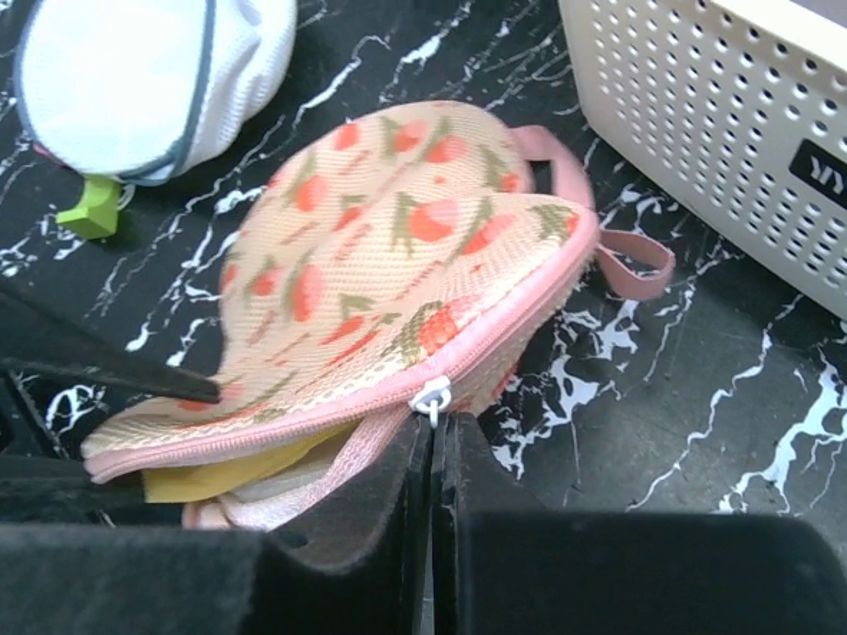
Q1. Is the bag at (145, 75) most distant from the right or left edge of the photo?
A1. Right.

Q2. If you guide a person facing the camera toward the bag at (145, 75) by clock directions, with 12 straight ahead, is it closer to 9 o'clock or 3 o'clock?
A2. 3 o'clock.

